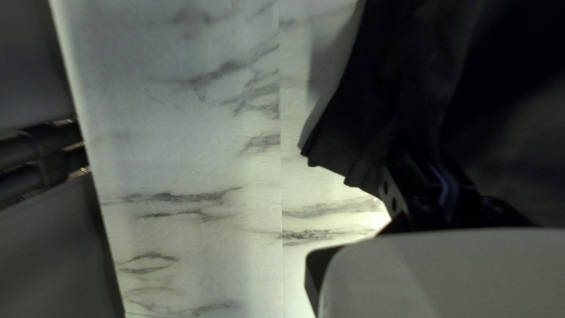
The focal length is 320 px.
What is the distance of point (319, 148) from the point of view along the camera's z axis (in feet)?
0.68

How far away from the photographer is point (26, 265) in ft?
0.77

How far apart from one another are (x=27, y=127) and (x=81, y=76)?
0.05m

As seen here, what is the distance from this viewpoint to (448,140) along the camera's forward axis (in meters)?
0.18

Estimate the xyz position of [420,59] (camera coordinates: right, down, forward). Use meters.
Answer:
(0.070, -0.055, 0.163)

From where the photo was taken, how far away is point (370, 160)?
0.634ft

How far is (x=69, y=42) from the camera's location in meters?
0.22

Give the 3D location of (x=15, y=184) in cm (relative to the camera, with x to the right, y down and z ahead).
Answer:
(-18.6, 1.3, 22.0)

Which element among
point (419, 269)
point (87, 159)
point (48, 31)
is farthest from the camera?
point (87, 159)

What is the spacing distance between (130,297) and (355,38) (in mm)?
290

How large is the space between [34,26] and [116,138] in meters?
0.09

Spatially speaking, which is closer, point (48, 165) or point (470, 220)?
point (470, 220)

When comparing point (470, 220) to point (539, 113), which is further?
point (539, 113)

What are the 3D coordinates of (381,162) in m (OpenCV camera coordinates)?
(0.058, -0.003, 0.189)

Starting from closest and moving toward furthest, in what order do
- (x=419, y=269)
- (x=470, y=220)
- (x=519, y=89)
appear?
(x=419, y=269)
(x=470, y=220)
(x=519, y=89)

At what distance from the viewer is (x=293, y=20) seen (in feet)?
0.62

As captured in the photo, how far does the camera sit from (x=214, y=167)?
0.23 meters

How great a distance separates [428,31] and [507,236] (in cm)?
12.3

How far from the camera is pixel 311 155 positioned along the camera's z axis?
0.21 metres

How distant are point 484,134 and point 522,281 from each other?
5.15 inches

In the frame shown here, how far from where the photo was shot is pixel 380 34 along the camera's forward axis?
176 mm

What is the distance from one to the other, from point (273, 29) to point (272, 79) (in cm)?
3.0
